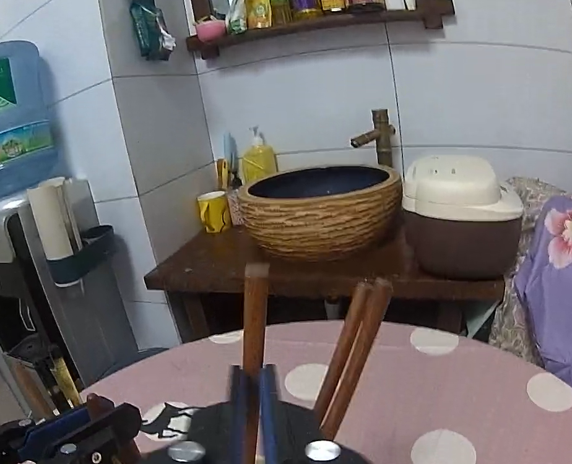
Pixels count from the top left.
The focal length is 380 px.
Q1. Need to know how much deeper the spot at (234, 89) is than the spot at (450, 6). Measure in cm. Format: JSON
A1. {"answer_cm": 29.8}

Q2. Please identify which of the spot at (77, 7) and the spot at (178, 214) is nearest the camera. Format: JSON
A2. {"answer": "spot at (77, 7)"}

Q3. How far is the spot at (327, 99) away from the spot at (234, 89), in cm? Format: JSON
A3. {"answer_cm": 28.7}

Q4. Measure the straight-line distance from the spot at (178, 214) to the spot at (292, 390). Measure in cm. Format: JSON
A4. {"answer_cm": 70.0}

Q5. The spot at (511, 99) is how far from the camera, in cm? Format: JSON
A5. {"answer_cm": 89.0}

